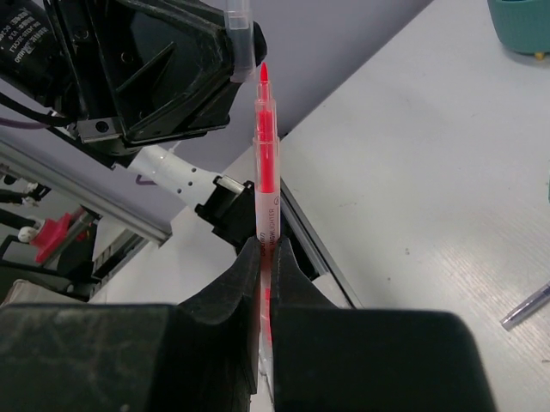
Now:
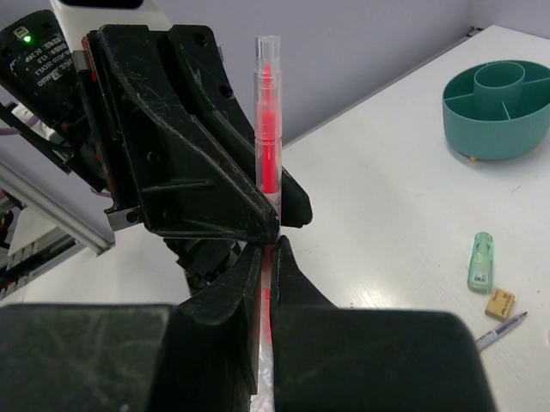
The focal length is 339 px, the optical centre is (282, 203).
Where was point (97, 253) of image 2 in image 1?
[158, 245]
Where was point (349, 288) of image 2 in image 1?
[402, 234]
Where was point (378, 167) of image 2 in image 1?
[421, 98]
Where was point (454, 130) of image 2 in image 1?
[507, 25]
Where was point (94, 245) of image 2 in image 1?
[155, 238]
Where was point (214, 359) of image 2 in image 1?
on the gripper
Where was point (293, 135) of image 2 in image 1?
[326, 91]
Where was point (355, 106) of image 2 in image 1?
[388, 42]
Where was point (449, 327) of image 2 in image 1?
on the gripper
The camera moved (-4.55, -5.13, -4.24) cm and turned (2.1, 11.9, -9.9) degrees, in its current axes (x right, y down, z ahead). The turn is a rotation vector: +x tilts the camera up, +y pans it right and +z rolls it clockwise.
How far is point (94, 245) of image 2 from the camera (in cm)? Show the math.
Same point in image 1: (155, 238)
Lens distortion: small
With the camera's turn undone = (155, 238) rotated by (-2.1, -11.9, 9.9) degrees = (60, 224)
Shift in x = 60 − 94 = -34 px
Pixels from centre = 60 − 282 = -222 px
Depth = (focal length × move right − pixels from centre × move ahead) ÷ shift = (339 × (-4.55) − (-222) × (-4.24)) ÷ (-34) = (-1542.45 − 941.28) ÷ (-34) = -2483.73 ÷ (-34) = 73.1 cm
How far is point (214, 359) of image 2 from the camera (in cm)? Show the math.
Same point in image 1: it moves with the camera, so can't triangulate
Depth ≈ 5.2 cm
